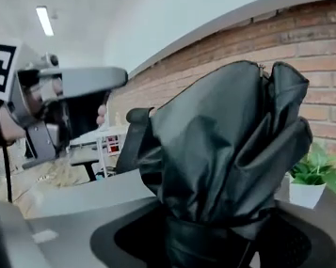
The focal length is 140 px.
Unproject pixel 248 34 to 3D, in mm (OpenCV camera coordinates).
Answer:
(321, -439, 460)

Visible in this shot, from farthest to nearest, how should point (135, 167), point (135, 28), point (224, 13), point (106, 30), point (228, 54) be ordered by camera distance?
point (106, 30), point (135, 28), point (135, 167), point (228, 54), point (224, 13)

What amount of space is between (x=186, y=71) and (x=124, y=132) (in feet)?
3.583

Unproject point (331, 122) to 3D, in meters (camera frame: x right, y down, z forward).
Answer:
(0.499, -0.031, 0.251)

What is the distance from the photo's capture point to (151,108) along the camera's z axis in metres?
1.144

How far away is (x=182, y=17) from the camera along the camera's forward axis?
644mm

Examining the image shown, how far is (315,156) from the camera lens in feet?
0.705

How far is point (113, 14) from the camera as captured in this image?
264.2 centimetres

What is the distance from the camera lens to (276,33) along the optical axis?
359 millimetres

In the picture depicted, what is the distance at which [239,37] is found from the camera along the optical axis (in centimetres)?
50.4

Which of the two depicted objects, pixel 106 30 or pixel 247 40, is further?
pixel 106 30

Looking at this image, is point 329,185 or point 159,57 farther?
point 159,57

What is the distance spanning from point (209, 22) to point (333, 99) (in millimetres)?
575

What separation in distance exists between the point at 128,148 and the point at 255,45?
1215mm

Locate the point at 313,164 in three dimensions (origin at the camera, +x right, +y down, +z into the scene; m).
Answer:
(0.335, 0.079, 0.217)

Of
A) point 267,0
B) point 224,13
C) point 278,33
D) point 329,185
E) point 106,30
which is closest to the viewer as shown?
point 329,185

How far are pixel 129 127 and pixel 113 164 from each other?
1376 millimetres

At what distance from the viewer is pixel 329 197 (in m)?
0.228

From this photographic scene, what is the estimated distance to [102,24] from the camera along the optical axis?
3.081 metres

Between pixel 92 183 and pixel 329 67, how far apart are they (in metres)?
0.967

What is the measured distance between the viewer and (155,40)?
927 millimetres

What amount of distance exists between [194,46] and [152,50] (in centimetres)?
34.9

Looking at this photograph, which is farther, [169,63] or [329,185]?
[169,63]
